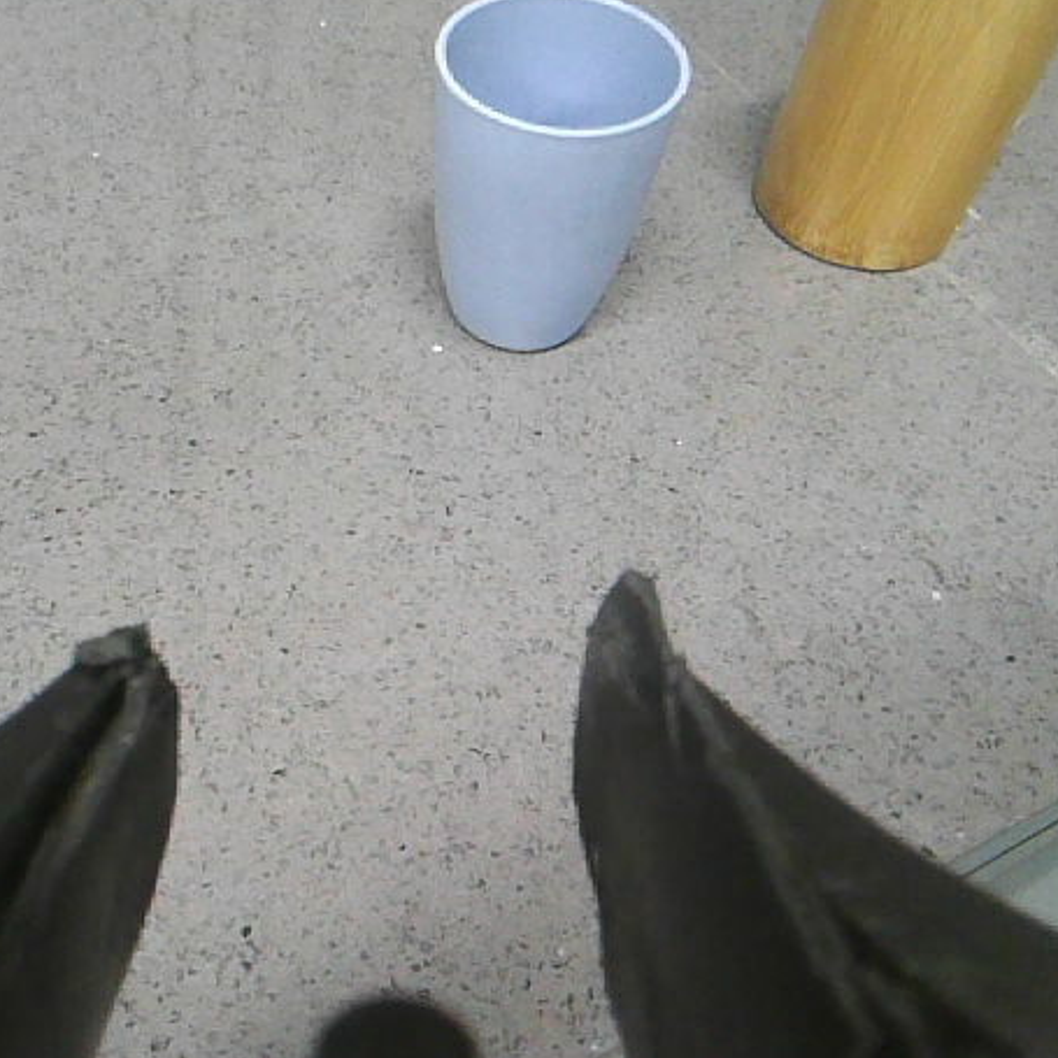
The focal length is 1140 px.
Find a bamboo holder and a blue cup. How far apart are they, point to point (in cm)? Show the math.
Bamboo holder: pixel (933, 43), depth ~ 38.3 cm
Blue cup: pixel (561, 77), depth ~ 39.4 cm
Gap in the image plane ~ 12.2 cm
Depth gap = 39.4 - 38.3 = 1.1 cm
Straight-line distance = sqrt(gap in the image plane**2 + depth gap**2) = sqrt(12.2**2 + 1.1**2) = 12.2 cm
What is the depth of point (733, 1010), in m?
0.083
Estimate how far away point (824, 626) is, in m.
0.353
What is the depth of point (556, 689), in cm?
33.5
